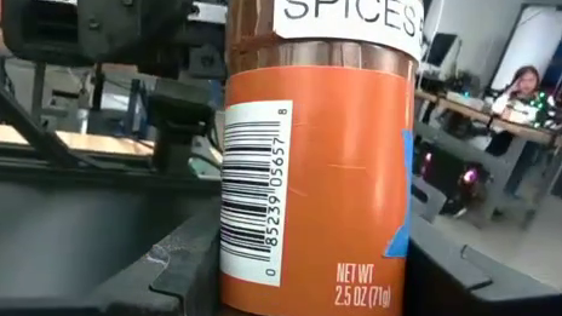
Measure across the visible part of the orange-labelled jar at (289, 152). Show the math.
Real size ≈ 4.1 cm
Endpoints: (223, 150), (411, 156)
Size in the image = √((411 − 223)² + (156 − 150)²) = 188 px
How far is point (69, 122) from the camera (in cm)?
242.2
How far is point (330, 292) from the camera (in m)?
0.074
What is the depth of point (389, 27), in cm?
8.1
